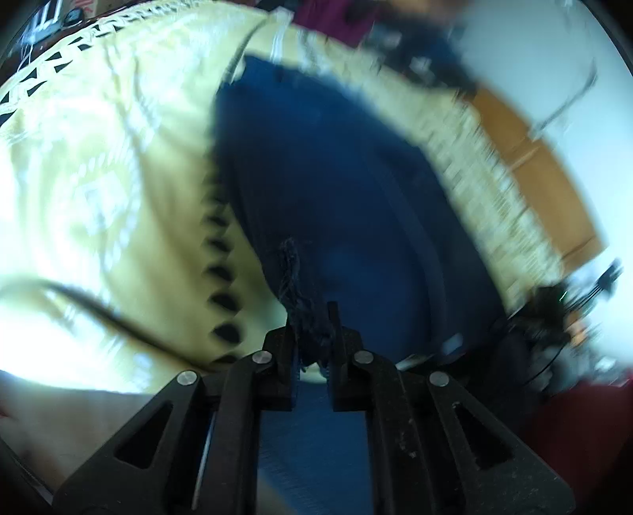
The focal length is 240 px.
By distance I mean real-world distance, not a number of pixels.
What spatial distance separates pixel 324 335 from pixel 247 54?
515 mm

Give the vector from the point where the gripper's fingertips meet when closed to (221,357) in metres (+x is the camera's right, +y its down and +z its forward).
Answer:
(-0.055, 0.029, -0.002)

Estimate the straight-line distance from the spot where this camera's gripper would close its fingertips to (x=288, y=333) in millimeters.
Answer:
38

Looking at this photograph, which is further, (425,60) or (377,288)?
(425,60)

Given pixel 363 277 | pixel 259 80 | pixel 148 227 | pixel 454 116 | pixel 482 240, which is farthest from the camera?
pixel 454 116

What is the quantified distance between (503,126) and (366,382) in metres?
1.741

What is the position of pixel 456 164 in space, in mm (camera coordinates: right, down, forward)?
(536, -325, 746)

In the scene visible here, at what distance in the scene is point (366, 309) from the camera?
0.201 metres

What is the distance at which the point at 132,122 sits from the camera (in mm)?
158

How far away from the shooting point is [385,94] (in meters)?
0.729

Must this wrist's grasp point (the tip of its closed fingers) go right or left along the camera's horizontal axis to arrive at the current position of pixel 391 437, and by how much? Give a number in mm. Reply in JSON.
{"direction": "right", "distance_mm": 20}

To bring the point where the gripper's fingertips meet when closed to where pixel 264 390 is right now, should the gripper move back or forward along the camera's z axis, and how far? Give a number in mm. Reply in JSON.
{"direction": "back", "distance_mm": 63}

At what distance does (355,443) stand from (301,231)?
186 millimetres

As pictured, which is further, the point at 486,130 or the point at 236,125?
the point at 486,130

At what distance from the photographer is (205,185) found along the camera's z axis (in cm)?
18.1

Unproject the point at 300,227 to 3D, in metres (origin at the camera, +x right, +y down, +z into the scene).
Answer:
(-0.011, -0.021, 0.205)

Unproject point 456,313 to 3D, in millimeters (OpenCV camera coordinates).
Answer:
(199, 85, 284)

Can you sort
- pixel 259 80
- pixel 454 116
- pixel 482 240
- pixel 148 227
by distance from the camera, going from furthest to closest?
1. pixel 454 116
2. pixel 482 240
3. pixel 259 80
4. pixel 148 227

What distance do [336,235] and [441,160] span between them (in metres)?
0.627

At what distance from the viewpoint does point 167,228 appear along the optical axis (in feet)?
0.478

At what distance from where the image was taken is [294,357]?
3.29 inches

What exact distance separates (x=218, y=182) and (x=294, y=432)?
8.14 inches

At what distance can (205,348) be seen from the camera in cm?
12.6

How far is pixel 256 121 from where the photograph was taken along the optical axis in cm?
25.0

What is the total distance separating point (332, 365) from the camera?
0.257 ft

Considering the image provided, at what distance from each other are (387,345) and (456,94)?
1.815m

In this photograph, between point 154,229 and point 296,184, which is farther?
point 296,184
